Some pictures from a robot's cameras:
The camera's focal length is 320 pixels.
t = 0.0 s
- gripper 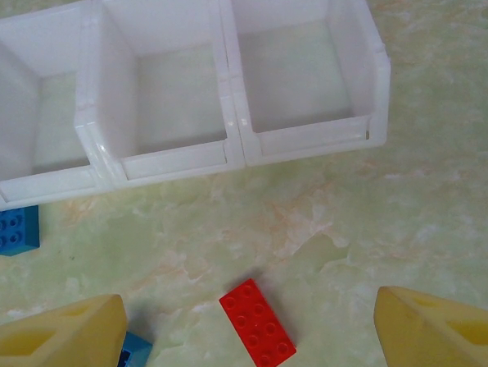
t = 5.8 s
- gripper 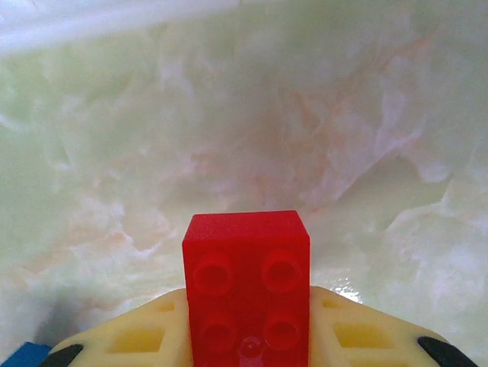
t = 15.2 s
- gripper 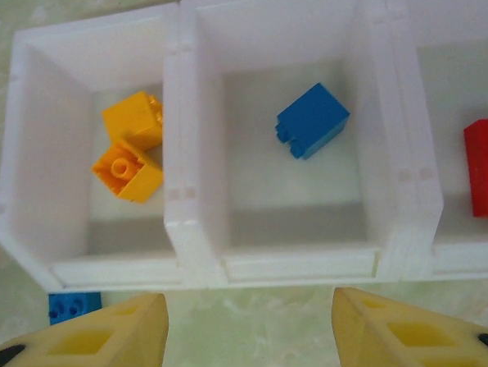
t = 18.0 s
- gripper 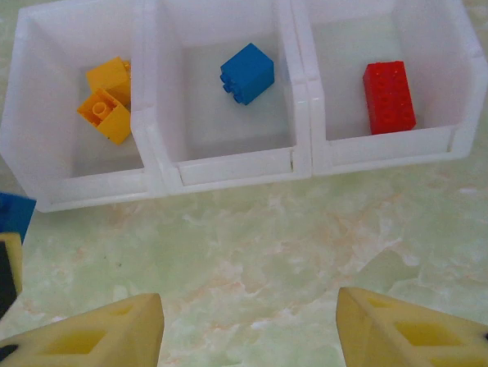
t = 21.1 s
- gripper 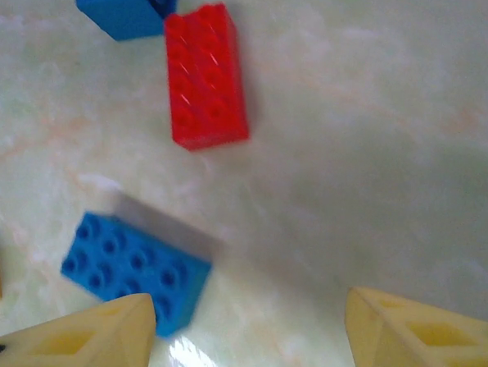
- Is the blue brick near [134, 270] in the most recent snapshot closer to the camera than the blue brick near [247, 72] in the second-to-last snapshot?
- yes
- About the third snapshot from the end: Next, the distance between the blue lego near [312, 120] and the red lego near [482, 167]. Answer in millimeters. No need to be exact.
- 115 mm
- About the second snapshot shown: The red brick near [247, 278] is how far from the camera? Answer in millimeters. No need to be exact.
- 77 mm
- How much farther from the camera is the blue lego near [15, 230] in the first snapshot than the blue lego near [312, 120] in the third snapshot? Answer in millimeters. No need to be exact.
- 84 mm
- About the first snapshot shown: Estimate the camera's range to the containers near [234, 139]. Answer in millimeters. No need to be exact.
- 265 mm
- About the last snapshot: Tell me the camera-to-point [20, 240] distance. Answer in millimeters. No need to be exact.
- 184 mm
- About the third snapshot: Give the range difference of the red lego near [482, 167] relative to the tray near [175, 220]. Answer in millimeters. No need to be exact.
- 33 mm
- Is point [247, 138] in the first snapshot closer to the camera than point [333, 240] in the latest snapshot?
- no
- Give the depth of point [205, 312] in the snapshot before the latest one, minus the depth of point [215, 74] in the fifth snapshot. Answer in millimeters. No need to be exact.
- 127 mm
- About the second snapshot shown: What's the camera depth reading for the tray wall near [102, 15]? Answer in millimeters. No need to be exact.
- 101 mm
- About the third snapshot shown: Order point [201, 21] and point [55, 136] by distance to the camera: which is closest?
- point [201, 21]
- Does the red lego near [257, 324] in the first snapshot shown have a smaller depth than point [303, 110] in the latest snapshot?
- no
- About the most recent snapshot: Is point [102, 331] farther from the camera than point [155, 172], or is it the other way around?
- point [155, 172]
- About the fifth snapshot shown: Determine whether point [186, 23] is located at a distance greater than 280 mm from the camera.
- no
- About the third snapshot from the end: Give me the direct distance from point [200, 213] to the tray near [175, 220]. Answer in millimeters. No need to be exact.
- 14 mm
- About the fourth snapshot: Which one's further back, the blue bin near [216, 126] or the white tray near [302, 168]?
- the blue bin
